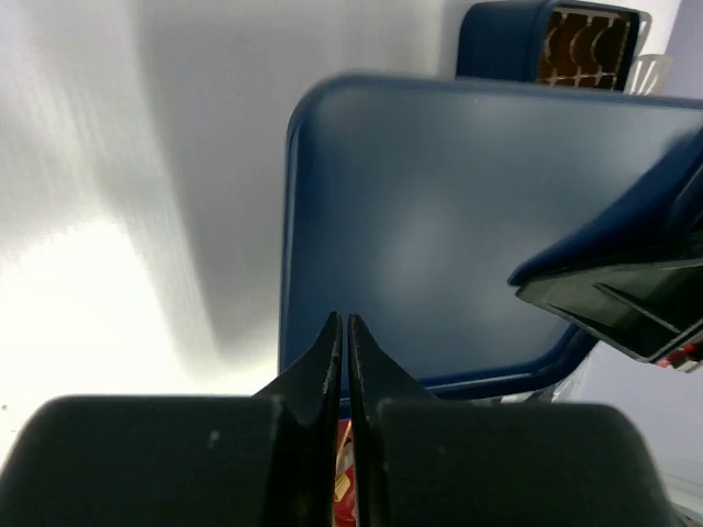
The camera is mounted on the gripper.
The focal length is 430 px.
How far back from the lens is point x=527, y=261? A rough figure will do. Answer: approximately 20 cm
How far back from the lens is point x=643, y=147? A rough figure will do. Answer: approximately 17 cm
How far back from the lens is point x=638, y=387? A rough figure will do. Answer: approximately 89 cm
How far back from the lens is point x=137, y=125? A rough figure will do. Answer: approximately 18 cm
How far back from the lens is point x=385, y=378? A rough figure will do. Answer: approximately 9 cm
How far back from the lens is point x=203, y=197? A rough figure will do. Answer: approximately 21 cm
